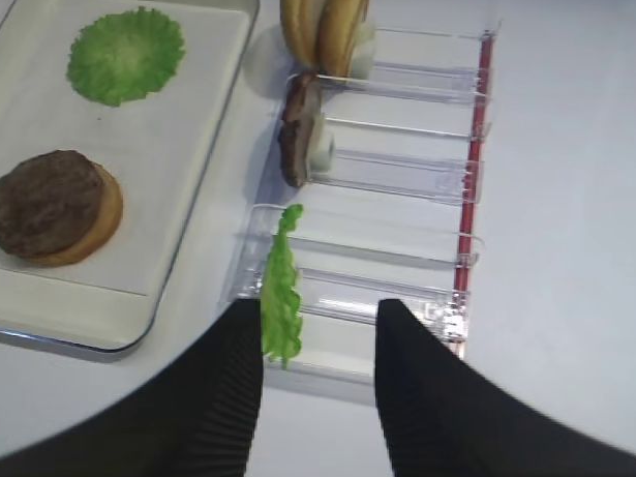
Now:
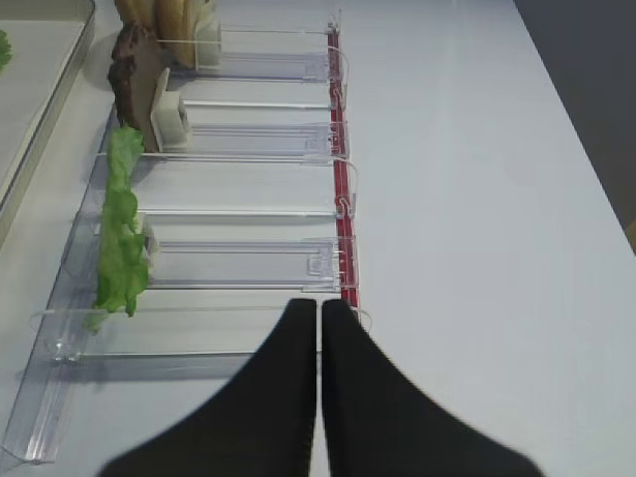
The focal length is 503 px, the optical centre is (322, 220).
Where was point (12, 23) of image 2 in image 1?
[184, 9]
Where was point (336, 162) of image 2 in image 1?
[465, 205]
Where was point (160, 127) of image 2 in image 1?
[311, 162]
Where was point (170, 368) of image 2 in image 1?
[305, 384]
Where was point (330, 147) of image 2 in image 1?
[462, 189]
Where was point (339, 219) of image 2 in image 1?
[458, 268]
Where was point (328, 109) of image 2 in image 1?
[467, 139]
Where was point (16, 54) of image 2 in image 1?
[188, 49]
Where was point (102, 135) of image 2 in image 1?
[261, 149]
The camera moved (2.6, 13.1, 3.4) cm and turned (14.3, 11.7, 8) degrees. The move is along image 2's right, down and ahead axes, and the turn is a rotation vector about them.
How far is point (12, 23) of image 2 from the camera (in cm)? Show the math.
In image 1: (184, 9)
Lens distortion: small
Corrected for the turn = (184, 9) rotated by (-14.3, -11.7, -8) degrees = (58, 162)
Disparity in y = 162 - 23 = 139 px
Pixels from centre = 162 - 220 = -58 px
Depth = (focal length * move down - pixels from centre * move ahead) / disparity = (503 * 13.1 - (-58) * 3.4) / 139 = (6589.3 - (-197.2)) / 139 = 6786.5 / 139 = 48.8 cm
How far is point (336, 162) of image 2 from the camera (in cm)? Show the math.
In image 1: (465, 205)
Lens distortion: small
Corrected for the turn = (465, 205) rotated by (-14.3, -11.7, -8) degrees = (366, 318)
Disparity in y = 318 - 162 = 156 px
Pixels from centre = 318 - 220 = 98 px
Depth = (focal length * move down - pixels from centre * move ahead) / disparity = (503 * 13.1 - 98 * 3.4) / 156 = (6589.3 - 333.2) / 156 = 6256.1 / 156 = 40.1 cm
